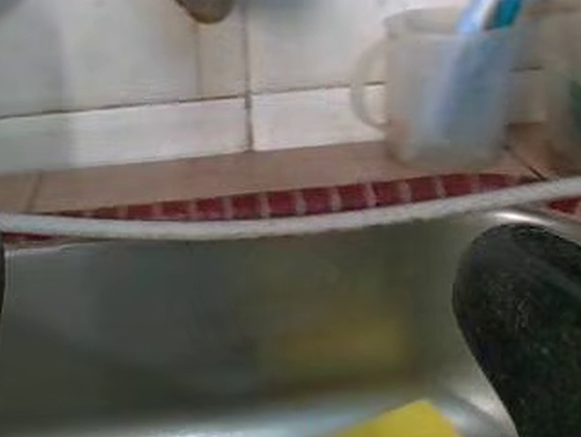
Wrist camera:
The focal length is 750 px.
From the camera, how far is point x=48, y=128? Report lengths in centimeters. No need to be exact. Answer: 44
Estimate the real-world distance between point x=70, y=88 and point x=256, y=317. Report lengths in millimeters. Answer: 177
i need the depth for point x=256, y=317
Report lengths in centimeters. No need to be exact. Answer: 41
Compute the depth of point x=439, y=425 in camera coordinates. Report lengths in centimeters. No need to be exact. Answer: 43
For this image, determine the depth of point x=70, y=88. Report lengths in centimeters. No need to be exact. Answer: 43
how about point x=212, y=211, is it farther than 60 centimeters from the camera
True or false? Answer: False
